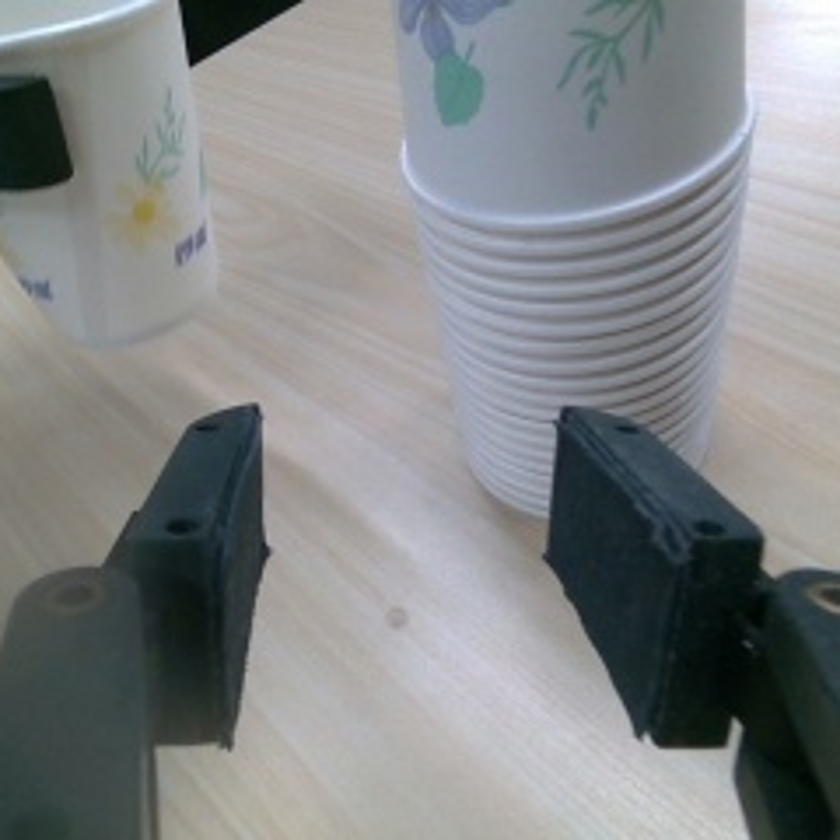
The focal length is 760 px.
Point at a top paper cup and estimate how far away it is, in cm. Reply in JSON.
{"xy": [572, 96], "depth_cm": 12.6}
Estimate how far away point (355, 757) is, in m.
0.18
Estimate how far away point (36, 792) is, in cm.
5.0
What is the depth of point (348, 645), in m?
0.20
